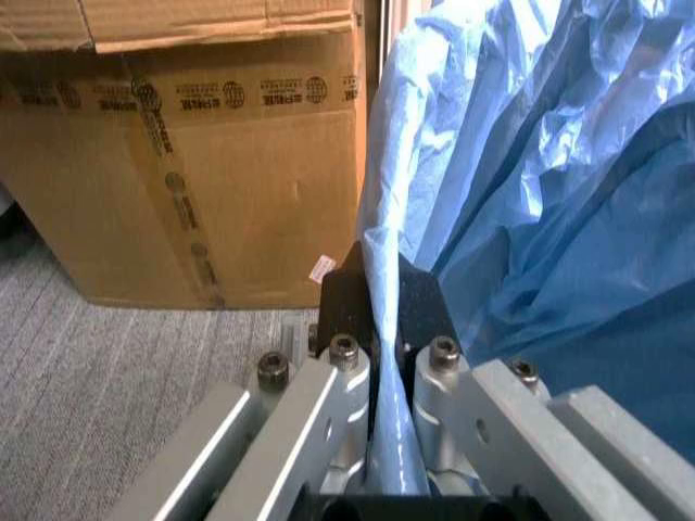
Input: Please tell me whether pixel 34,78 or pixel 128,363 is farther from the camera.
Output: Looks like pixel 128,363.
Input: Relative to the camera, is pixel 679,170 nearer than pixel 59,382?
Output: Yes.
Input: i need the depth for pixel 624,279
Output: Looks like 20.9 cm.
